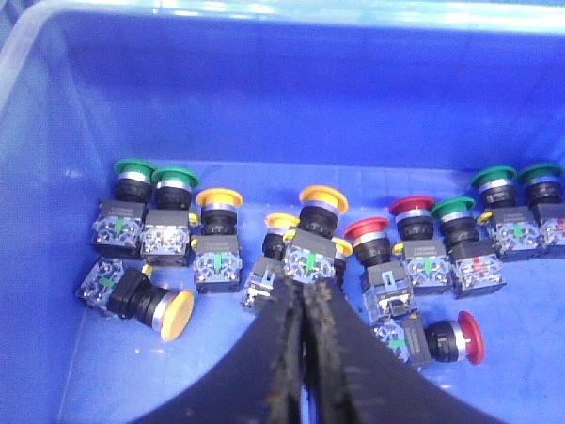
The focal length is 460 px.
[request] Looking at the gripper, is the blue box @ (381, 101) off to its left or its right?
[reply] Right, no doubt.
[request] How much do I need to move up or down, in my own frame, to center the gripper on the blue box @ (381, 101) (mm)?
[reply] Just 23 mm up.
[request] How far must I translate sideways so my jaws align with the yellow round domed push-button cap @ (179, 312) (mm)?
[reply] For the yellow round domed push-button cap @ (179, 312): 84 mm to the left.
[request] Depth of the yellow round domed push-button cap @ (179, 312) from the viewer (mm)?
[reply] About 329 mm.
[request] Give the along-axis distance from the fingertip plane to the blue box @ (381, 101). [mm]
[reply] Approximately 262 mm.
